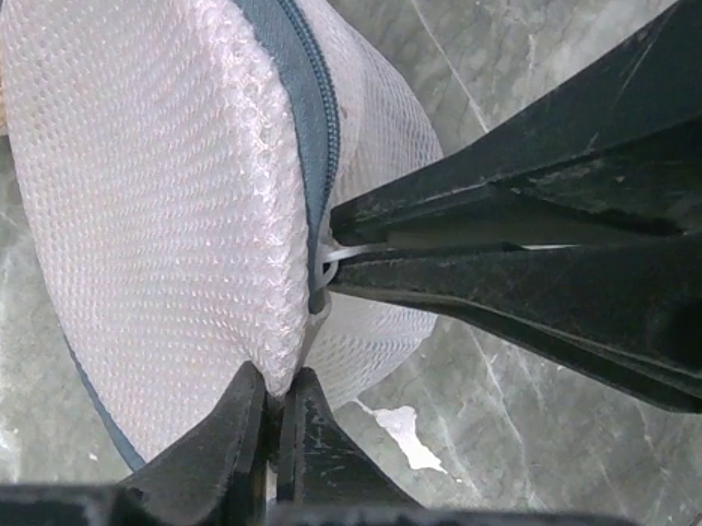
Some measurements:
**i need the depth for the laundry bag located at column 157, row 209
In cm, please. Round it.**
17

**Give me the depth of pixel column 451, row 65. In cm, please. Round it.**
30

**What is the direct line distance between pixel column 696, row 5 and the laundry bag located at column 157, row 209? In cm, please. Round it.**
13

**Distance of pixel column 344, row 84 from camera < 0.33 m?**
yes

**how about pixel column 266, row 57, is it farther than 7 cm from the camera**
yes

